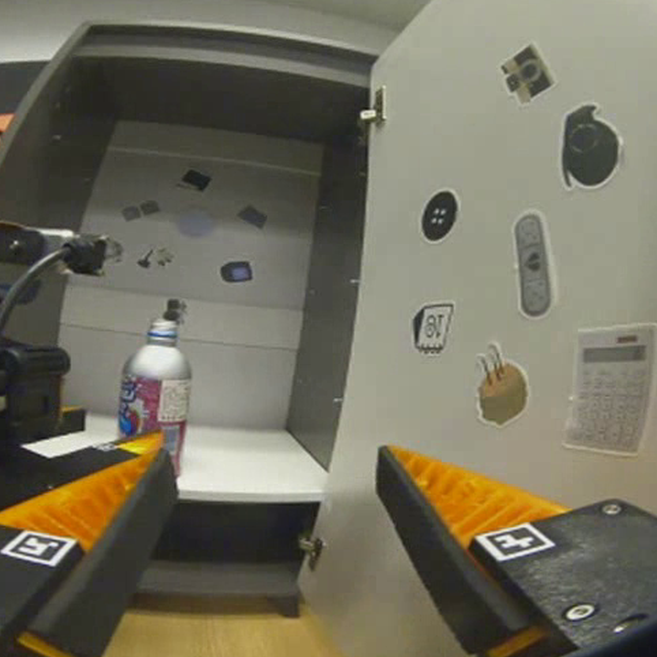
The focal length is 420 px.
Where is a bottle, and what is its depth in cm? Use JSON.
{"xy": [156, 393], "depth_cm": 39.2}
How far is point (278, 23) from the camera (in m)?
1.178
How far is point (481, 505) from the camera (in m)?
0.092
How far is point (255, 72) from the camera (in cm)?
42.7
